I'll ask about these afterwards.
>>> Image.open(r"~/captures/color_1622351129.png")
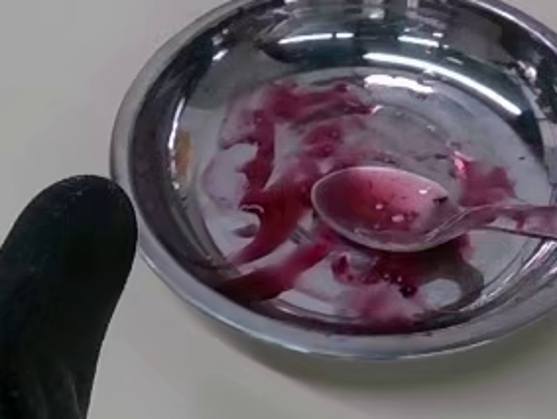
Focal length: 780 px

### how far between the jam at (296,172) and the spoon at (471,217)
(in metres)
0.054 m.

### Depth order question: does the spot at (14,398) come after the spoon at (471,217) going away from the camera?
Nope.

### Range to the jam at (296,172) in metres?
0.230 m.

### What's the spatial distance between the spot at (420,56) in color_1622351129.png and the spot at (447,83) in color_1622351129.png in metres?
0.014 m.

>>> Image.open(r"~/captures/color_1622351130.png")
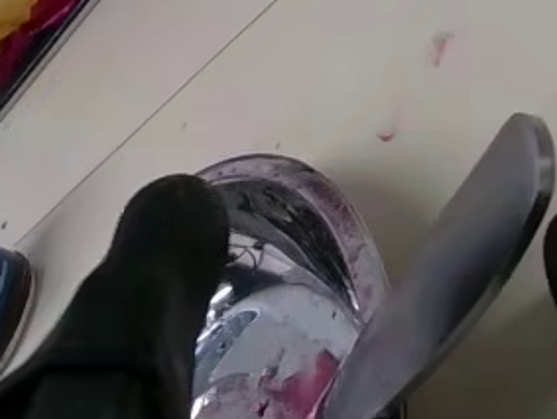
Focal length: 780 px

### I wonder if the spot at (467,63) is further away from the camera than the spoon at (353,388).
Yep.

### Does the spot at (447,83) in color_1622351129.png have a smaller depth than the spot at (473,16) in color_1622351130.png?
Nope.

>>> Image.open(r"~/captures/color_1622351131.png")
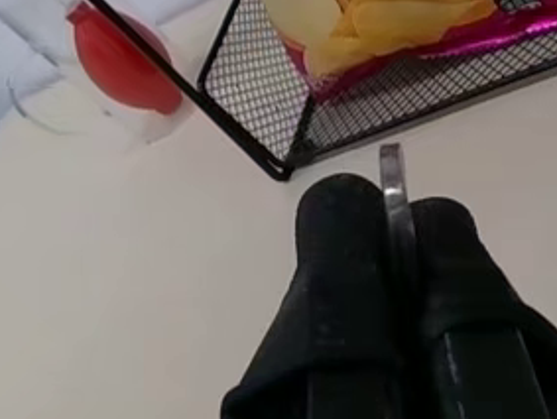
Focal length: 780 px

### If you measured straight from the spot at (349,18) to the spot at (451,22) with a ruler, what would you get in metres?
0.042 m.

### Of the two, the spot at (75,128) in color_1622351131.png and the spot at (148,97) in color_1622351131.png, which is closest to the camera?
The spot at (148,97) in color_1622351131.png.

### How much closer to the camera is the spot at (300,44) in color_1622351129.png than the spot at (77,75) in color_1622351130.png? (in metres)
0.159 m.

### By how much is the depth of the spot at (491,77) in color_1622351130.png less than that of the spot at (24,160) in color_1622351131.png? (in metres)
0.545 m.

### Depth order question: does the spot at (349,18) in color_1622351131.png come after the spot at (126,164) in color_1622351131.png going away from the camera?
Nope.

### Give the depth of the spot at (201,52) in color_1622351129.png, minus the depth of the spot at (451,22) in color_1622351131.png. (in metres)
-0.067 m.

